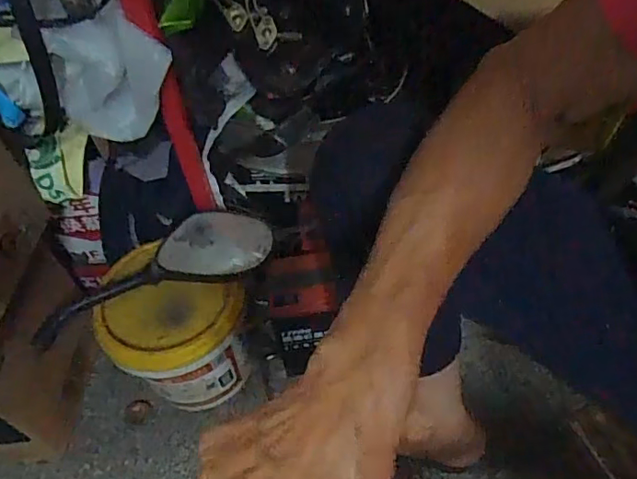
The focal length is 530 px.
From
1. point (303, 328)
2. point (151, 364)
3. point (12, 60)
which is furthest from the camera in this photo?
point (303, 328)

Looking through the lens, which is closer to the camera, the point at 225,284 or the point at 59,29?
the point at 59,29

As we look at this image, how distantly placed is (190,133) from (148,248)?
6.29 inches

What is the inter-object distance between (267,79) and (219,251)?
0.199 meters

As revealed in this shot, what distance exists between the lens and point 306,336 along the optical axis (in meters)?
0.640

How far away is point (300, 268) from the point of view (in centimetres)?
61.7

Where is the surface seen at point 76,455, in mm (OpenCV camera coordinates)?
(-304, 271, 671)

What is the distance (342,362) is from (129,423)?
0.551 meters

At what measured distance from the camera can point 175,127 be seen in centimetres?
57.5

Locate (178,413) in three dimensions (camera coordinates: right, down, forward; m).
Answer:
(-0.184, 0.227, 0.698)

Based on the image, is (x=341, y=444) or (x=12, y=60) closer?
(x=341, y=444)

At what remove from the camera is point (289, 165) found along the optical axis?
613mm

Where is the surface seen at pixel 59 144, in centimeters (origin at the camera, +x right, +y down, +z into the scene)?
(-28.1, -10.3, 57.9)

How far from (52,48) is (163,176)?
195 millimetres

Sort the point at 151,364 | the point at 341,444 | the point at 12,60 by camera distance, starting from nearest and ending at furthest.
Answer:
the point at 341,444 < the point at 12,60 < the point at 151,364

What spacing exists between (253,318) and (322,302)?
8.2 centimetres

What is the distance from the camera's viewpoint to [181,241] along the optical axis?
2.023ft

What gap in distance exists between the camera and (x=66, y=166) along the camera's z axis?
0.592 meters

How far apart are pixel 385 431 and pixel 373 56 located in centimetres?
45.4

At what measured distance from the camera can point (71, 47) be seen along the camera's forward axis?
43.9 centimetres

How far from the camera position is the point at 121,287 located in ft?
2.027

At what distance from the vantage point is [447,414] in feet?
1.836
